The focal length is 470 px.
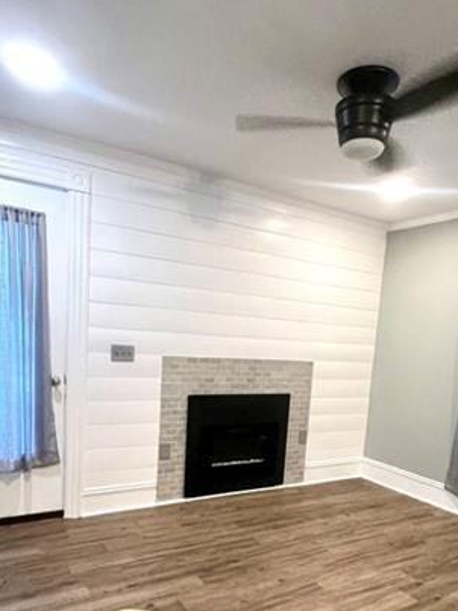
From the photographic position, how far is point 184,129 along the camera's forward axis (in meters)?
3.06

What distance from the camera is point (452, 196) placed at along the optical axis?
3.84 meters

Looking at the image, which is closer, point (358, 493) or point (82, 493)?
point (82, 493)

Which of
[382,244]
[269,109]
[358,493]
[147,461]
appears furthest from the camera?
[382,244]

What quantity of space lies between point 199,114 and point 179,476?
2510 mm

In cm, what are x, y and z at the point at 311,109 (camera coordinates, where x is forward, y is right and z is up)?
(265, 43, 94)

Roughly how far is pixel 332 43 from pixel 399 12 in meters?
0.28

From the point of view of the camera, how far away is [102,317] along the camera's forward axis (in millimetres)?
3346

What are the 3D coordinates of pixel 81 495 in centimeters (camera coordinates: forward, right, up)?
(315, -106, -138)

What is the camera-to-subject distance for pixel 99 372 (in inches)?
130

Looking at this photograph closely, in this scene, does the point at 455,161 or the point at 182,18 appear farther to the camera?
the point at 455,161

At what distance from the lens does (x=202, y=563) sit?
2.55 m

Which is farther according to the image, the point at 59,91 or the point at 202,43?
the point at 59,91

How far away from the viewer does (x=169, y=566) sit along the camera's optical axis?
2.49 meters

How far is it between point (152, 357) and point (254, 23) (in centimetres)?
218

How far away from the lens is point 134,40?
2.20 meters

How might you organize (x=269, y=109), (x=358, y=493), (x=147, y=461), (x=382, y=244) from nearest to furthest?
(x=269, y=109), (x=147, y=461), (x=358, y=493), (x=382, y=244)

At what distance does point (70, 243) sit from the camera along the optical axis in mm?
3252

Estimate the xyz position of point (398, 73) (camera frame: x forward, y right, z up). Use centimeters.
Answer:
(223, 72, 93)

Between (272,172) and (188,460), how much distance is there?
2265 millimetres

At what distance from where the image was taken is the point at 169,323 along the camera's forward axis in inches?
142

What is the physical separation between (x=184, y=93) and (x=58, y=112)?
83 cm

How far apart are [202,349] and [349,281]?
5.57 ft
